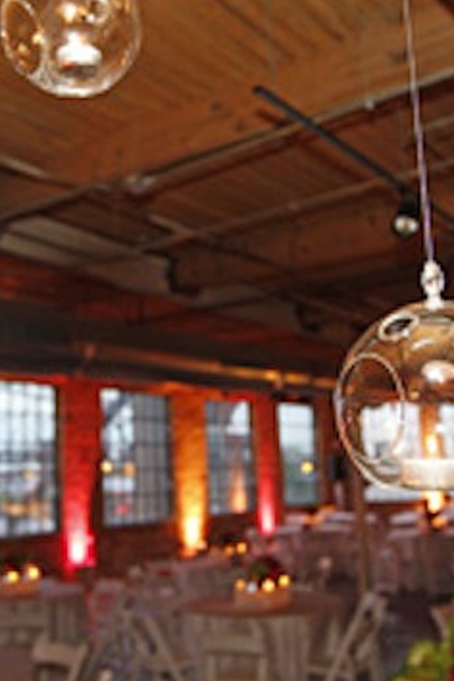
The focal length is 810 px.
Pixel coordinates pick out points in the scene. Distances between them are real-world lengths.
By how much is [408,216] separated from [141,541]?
28.2 ft

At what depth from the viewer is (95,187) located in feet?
14.7

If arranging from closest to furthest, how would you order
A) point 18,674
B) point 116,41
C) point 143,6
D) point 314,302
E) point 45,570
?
1. point 116,41
2. point 143,6
3. point 18,674
4. point 314,302
5. point 45,570

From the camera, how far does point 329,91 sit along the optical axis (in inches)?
149

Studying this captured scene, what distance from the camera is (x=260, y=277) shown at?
744 centimetres

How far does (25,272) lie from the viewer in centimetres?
968

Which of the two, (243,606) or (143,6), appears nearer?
(143,6)

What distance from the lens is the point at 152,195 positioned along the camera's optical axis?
5699mm

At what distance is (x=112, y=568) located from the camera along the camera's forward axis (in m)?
11.4

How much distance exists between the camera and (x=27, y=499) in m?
10.7

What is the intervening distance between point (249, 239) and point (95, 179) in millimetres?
2651

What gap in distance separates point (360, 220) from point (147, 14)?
361 centimetres

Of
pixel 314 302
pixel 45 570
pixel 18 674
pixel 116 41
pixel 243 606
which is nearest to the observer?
pixel 116 41

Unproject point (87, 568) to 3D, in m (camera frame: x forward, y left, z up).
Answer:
(10.17, 1.77, -2.89)

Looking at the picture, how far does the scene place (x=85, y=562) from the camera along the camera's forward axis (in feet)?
36.1

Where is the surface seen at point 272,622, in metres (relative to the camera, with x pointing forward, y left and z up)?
(5.34, -0.30, -1.87)

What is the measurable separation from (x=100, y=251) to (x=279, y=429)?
893cm

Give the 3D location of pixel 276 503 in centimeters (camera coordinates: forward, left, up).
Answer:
(1456, -88, -294)

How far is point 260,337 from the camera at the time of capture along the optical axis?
12896 mm

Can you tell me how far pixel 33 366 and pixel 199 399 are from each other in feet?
19.9

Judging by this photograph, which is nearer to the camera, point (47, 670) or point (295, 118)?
point (295, 118)

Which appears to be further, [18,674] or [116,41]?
[18,674]

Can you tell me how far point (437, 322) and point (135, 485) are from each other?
11.3m
